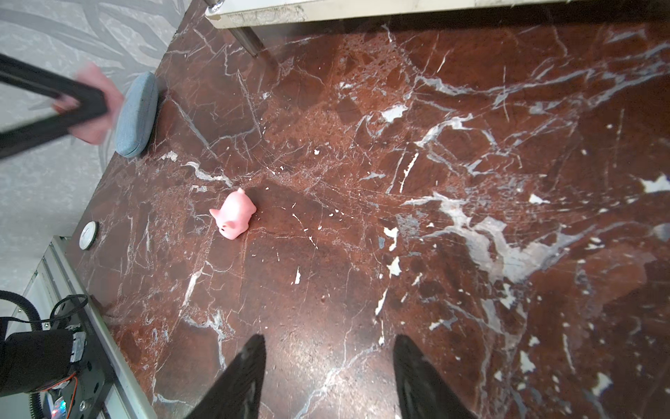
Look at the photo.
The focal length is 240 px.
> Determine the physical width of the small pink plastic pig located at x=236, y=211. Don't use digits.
four centimetres
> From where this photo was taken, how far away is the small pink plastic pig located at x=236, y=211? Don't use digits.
twenty-three centimetres
